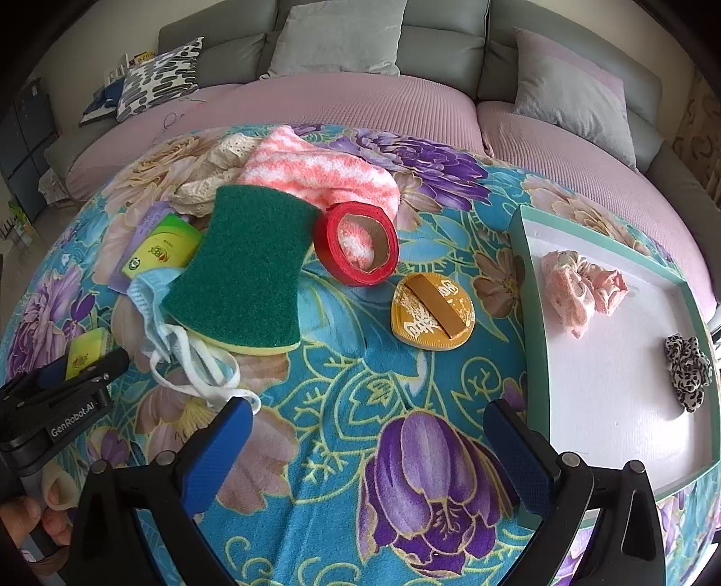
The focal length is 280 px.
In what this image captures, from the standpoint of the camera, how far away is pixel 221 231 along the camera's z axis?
133 mm

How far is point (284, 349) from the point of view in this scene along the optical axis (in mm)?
141

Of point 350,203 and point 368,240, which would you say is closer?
point 350,203

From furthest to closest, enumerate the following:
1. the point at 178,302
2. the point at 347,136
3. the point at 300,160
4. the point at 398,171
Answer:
the point at 347,136 → the point at 398,171 → the point at 300,160 → the point at 178,302

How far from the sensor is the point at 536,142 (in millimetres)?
365

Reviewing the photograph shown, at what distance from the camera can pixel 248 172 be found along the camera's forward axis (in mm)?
167

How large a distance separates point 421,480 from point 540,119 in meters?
0.779

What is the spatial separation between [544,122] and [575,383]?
664 millimetres

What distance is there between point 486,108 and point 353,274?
0.757 m

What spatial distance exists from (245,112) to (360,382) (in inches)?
20.57

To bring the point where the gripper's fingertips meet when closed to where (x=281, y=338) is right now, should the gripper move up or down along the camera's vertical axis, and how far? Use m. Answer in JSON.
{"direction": "up", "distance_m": 0.027}

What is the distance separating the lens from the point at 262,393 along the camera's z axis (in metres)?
0.144

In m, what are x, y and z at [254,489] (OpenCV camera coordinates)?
(-0.058, 0.090, 0.117)

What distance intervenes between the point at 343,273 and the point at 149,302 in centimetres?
10.4

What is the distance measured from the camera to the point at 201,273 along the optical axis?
123 mm

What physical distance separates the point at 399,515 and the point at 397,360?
86mm

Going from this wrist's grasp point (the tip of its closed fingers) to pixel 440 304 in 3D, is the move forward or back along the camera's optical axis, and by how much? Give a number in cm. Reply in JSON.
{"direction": "forward", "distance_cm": 2.4}

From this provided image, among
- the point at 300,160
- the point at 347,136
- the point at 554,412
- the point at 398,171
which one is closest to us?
the point at 554,412

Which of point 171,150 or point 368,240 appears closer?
point 368,240

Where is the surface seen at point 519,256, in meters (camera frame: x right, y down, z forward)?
(0.116, -0.046, 0.182)

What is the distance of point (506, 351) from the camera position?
0.159 meters

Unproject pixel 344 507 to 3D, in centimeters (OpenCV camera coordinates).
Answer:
(-1.0, 9.5, 11.7)

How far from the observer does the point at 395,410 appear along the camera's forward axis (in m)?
0.144

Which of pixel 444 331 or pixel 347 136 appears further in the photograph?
pixel 347 136

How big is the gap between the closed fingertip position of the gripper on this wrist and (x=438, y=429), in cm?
4.6

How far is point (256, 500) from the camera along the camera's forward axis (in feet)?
0.374

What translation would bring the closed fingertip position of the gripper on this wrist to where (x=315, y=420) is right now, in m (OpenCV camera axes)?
(-0.028, 0.018, 0.010)
